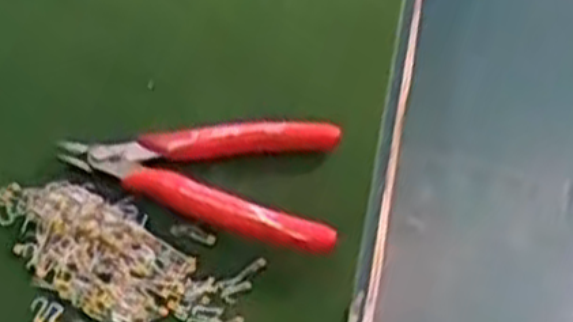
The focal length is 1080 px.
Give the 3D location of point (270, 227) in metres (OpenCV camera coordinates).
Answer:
(-0.007, 0.027, 0.443)

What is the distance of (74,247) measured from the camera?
423mm

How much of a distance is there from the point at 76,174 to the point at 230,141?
0.07 metres

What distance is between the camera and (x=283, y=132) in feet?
1.57

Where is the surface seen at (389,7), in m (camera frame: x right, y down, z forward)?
(0.061, -0.091, 0.647)

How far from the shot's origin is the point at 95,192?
450 mm

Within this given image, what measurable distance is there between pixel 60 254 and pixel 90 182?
0.146 feet

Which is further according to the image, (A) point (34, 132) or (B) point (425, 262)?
(B) point (425, 262)

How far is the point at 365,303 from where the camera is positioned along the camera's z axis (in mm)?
430

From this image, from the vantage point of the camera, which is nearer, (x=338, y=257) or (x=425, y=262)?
(x=338, y=257)

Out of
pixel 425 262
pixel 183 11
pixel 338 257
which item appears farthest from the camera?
pixel 425 262

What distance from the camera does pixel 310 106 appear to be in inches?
22.30

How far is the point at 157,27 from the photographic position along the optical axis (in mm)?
573

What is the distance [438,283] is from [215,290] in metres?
0.98

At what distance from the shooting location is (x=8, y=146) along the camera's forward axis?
464mm

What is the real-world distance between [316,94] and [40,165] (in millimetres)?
160

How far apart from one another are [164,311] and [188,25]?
204 mm

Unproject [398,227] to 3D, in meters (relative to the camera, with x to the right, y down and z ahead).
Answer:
(0.147, 0.088, 1.439)

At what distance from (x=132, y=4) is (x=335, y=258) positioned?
0.22m

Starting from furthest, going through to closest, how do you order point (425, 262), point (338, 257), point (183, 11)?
point (425, 262), point (183, 11), point (338, 257)

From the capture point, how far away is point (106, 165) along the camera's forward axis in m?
0.46

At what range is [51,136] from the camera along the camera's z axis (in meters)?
0.48
